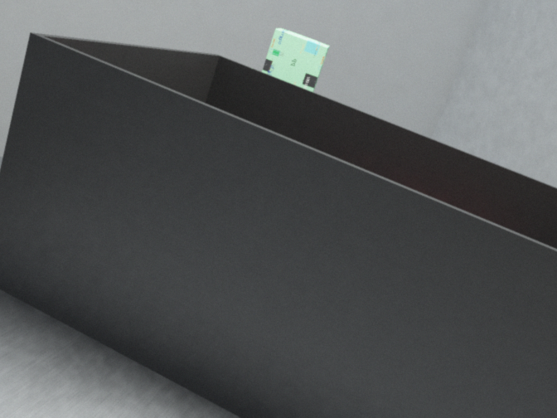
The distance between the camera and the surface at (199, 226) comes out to 39.2 cm.
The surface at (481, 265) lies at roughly 33.7 cm from the camera.
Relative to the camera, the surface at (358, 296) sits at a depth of 36.4 cm.
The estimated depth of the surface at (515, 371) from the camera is 34.0 cm.
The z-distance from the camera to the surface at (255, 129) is 36.9 cm.
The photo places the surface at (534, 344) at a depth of 33.4 cm.
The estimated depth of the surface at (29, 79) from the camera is 41.6 cm.
